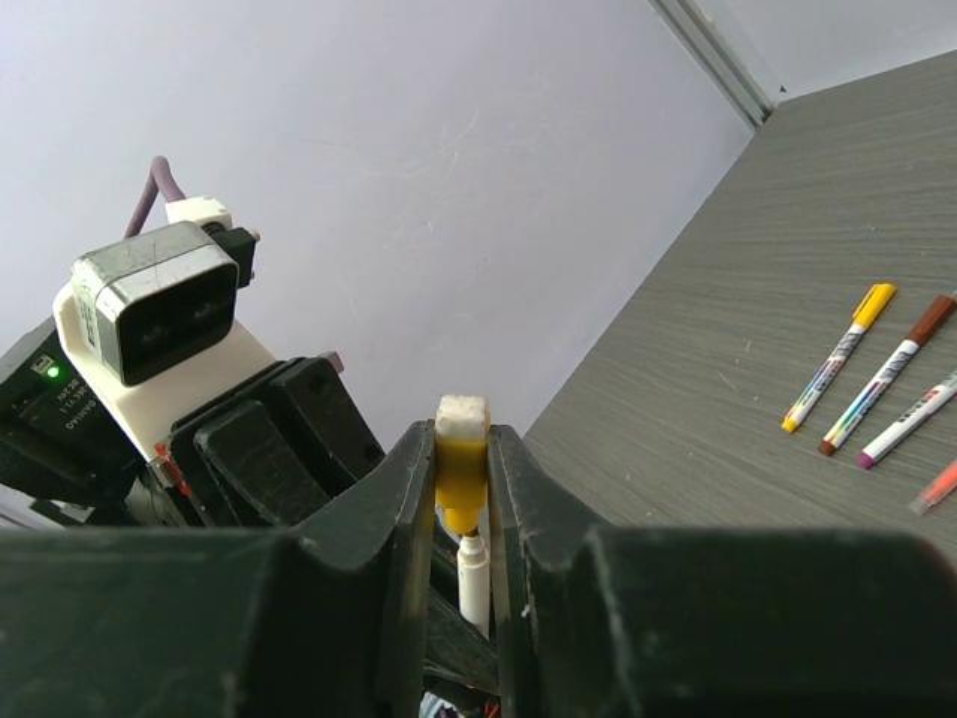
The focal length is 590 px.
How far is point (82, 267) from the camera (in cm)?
17.1
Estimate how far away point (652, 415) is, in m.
0.596
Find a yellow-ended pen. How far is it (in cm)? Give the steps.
Pixel: (872, 305)
Edges: (783, 429), (888, 283)
Size in the image = sqrt((888 - 783)^2 + (429 - 283)^2) = 180 px
Real size: about 14.1 cm
Depth = focal length * real size / size in the image = 590 * 14.1 / 180 = 46.2 cm
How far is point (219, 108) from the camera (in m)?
0.655
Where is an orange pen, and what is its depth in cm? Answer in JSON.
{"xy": [945, 482], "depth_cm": 34.0}
